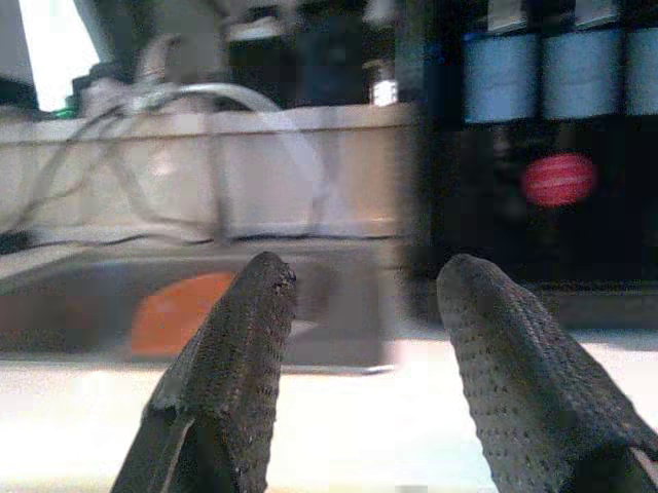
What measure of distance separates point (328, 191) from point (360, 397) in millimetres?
476

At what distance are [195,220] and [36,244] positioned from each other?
315mm

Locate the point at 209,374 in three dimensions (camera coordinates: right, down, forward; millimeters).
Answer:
(-19, 19, 63)

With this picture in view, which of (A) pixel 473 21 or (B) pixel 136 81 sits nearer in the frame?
(A) pixel 473 21

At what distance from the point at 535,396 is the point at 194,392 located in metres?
0.050

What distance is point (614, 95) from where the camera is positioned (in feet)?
1.166

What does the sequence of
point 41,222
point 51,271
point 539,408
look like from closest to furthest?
point 539,408 < point 51,271 < point 41,222

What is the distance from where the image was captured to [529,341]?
0.068m

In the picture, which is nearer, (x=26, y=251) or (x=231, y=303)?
(x=231, y=303)

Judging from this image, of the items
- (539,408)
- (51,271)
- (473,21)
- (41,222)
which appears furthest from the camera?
(41,222)

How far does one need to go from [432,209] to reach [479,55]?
136 millimetres

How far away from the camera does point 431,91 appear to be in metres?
0.358

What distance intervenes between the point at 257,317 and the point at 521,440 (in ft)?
0.155

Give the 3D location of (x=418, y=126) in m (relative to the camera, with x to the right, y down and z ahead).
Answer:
(0.073, -0.100, 0.354)

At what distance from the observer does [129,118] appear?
70.2 cm

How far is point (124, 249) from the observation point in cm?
70.9

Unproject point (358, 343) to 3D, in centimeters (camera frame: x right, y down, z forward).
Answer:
(2.2, 8.5, 36.2)

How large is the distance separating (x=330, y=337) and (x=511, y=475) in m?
0.313

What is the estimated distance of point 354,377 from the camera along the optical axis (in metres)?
0.318

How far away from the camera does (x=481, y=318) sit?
0.079 meters

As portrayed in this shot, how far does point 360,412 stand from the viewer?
27.7 centimetres

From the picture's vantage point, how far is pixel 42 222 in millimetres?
779

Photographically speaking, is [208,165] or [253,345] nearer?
[253,345]
